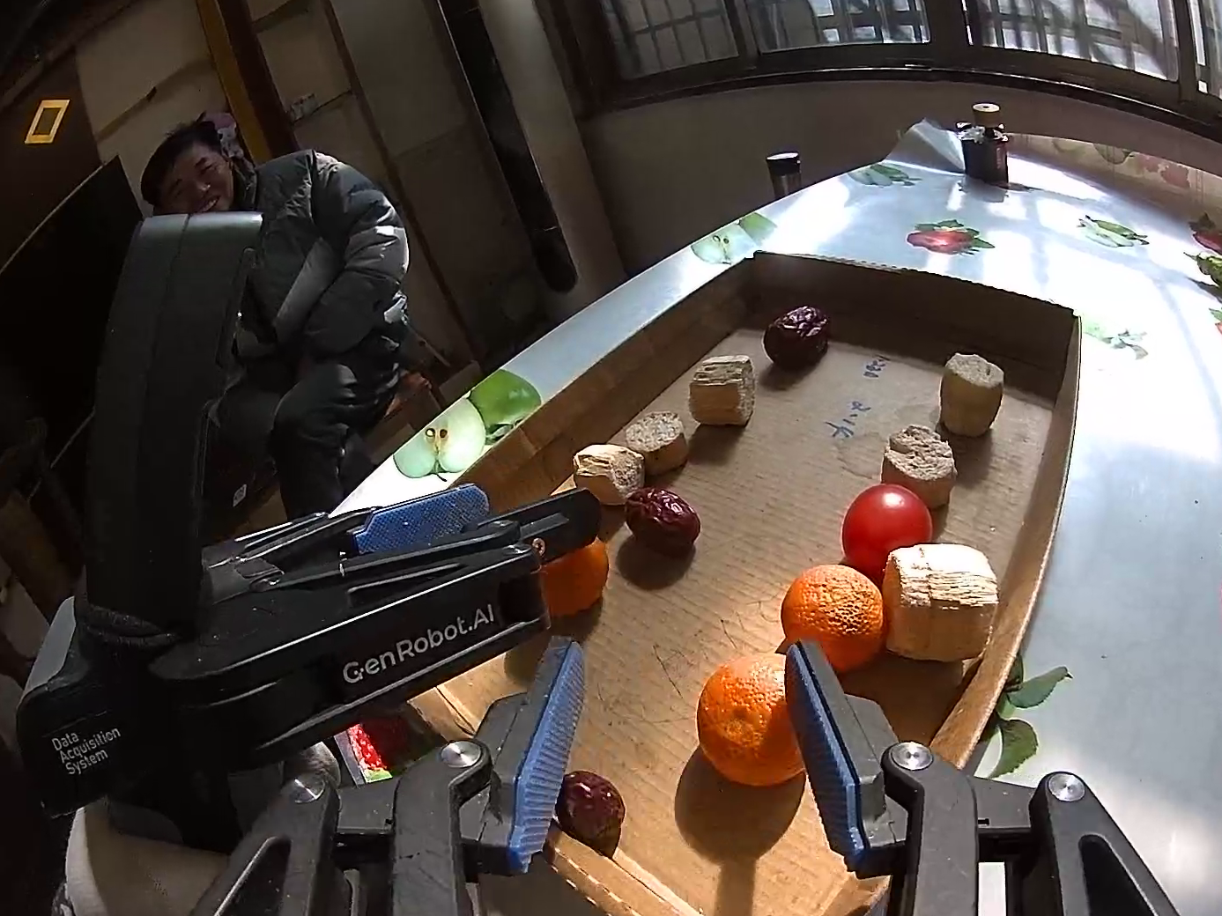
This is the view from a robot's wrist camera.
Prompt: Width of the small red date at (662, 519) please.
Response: ~1 in.

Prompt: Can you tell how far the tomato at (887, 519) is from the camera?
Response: ~6 in.

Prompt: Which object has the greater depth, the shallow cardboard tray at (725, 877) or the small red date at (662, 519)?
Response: The small red date.

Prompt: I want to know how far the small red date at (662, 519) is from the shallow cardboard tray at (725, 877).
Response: ~5 in.

